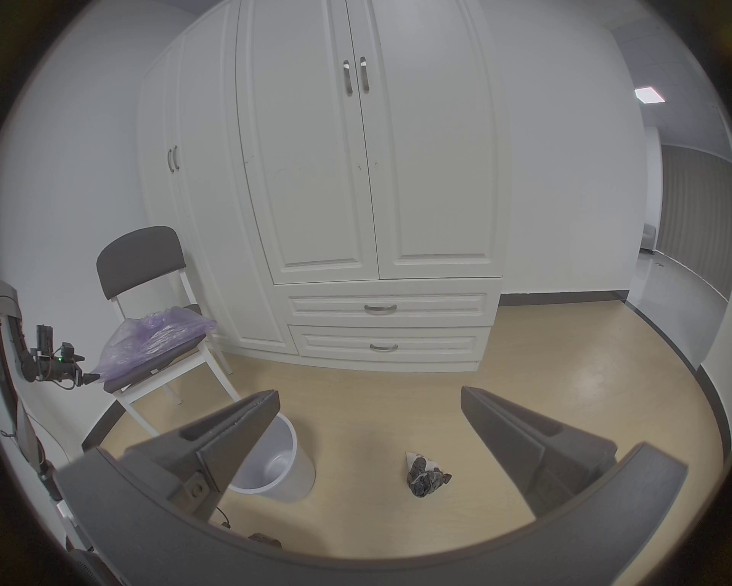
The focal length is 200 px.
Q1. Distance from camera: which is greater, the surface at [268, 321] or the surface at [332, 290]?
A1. surface at [268, 321]

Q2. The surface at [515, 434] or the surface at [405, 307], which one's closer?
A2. surface at [515, 434]

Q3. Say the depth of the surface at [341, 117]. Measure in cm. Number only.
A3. 41.9

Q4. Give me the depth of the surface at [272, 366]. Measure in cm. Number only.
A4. 92.6

